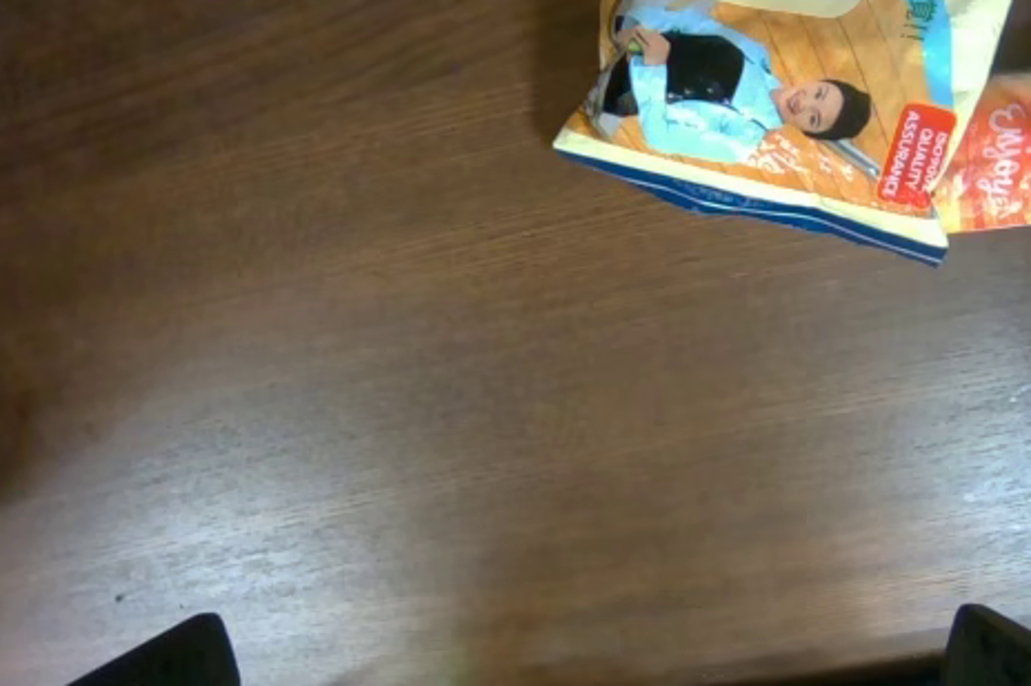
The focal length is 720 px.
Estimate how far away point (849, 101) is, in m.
0.210
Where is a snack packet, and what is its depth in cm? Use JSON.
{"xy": [774, 112], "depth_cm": 21.7}
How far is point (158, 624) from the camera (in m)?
0.376
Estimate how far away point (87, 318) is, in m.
0.311
